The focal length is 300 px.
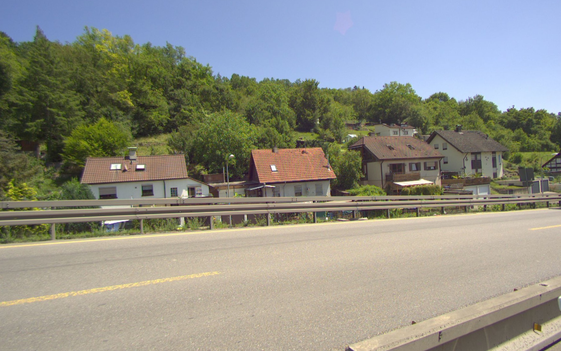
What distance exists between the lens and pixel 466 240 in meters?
7.52

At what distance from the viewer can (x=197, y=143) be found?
4909 centimetres

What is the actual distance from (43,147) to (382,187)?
55204mm

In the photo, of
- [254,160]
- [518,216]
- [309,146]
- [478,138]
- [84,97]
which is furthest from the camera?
[478,138]

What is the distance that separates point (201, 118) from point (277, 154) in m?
24.5

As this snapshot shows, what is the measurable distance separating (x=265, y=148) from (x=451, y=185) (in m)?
29.6

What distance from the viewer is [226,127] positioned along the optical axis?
45.4 metres

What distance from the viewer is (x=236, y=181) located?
41.3 m

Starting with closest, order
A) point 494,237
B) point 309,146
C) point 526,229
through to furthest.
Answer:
point 494,237 → point 526,229 → point 309,146

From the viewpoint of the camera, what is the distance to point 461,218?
11.9 metres

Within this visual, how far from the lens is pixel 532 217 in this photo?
12.4 metres

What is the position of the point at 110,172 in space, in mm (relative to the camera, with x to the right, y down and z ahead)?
(-19050, -280, 33769)

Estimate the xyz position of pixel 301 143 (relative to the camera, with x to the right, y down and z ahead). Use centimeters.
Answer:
(381, -557, 5464)

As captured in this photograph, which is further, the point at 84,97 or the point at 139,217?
the point at 84,97

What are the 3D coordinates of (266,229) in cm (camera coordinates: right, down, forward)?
(-42, 152, 891)

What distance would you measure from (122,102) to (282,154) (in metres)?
36.4

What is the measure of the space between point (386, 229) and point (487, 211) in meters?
9.28

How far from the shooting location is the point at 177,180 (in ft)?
117

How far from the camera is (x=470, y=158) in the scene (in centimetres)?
6091

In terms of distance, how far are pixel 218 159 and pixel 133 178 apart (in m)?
14.9

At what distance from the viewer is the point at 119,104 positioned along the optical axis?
189 feet

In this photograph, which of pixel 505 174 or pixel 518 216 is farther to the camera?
pixel 505 174

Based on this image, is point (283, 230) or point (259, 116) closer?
point (283, 230)
